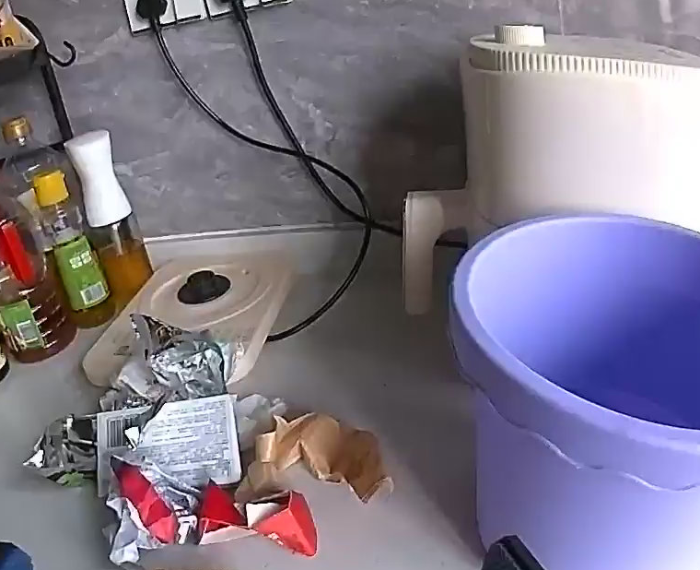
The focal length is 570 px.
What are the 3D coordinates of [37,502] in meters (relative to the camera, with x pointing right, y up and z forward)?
(-0.241, -0.164, 0.368)

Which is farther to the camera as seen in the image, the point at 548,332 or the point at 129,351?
the point at 129,351

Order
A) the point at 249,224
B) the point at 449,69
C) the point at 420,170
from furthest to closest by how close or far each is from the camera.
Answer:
the point at 249,224 > the point at 420,170 > the point at 449,69

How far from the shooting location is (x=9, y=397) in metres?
0.50

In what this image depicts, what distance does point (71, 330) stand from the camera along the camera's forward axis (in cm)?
57.8

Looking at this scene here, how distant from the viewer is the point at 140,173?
63.1cm

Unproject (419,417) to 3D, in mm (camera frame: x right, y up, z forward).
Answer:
(54, -99, 421)

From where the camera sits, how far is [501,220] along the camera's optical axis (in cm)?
37.9

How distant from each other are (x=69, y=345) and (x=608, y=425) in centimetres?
56.5

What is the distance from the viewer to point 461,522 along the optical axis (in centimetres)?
33.1

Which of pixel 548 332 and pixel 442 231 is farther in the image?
pixel 442 231

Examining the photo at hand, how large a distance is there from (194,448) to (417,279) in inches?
9.26

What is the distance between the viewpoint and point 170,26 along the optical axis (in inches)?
21.08

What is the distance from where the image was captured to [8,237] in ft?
1.61

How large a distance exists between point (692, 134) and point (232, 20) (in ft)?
1.43

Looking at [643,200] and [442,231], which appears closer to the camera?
[643,200]

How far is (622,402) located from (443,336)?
19.5 centimetres

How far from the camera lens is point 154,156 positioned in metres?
0.62

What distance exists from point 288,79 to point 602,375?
0.41 m

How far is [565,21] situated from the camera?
48.6cm

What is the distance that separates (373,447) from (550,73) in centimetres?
26.1

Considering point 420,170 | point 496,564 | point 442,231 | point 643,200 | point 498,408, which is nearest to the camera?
point 496,564

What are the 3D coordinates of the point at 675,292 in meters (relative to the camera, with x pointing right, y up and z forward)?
(0.200, 0.004, 0.307)
